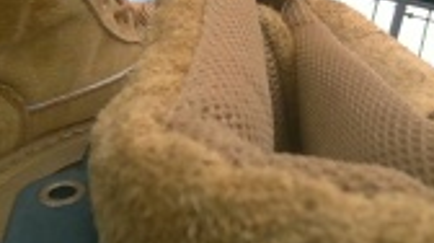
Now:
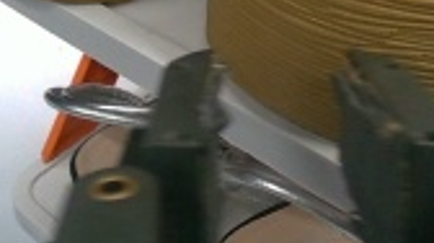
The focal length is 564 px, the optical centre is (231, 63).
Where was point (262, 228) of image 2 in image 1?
out of view
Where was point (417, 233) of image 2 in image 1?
out of view
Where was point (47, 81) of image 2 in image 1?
out of view
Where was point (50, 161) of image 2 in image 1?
out of view
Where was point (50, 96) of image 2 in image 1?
out of view
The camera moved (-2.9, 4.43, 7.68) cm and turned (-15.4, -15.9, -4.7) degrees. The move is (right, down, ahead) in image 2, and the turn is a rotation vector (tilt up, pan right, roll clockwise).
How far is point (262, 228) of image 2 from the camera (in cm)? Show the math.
Match in image 1: out of view, so can't triangulate
Depth by eye ≈ 23.9 cm
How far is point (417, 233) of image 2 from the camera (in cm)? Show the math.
Match in image 1: out of view, so can't triangulate
Depth by eye ≈ 7.6 cm
